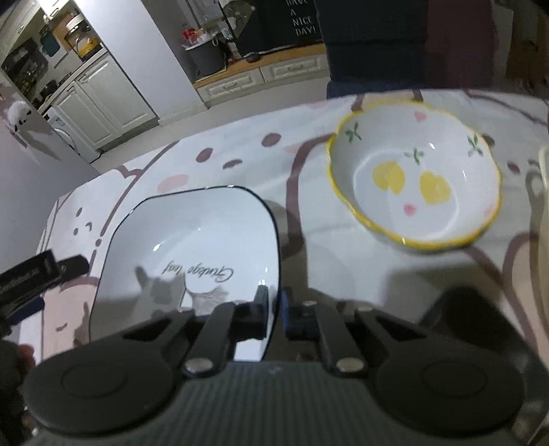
Question: Which one's further back, the spot at column 133, row 193 or the cloth at pixel column 326, row 240?
Answer: spot at column 133, row 193

Question: What's the distance to the spot at column 379, row 197 from the camera position, in cm?
Answer: 25.8

Question: Which of these two is further from the camera: the spot at column 262, row 176, the spot at column 256, row 331?
Answer: spot at column 262, row 176

Question: Can you tell me whether the spot at column 172, row 191 or the spot at column 219, row 331 is closer to the camera?
Answer: spot at column 219, row 331

Question: The spot at column 291, row 96 to the cloth at pixel column 326, row 240, how far, in cm?
Answer: 166.4

Question: How far does the spot at column 172, row 191 sit from the spot at column 262, row 176, in cm?
Answer: 14.4

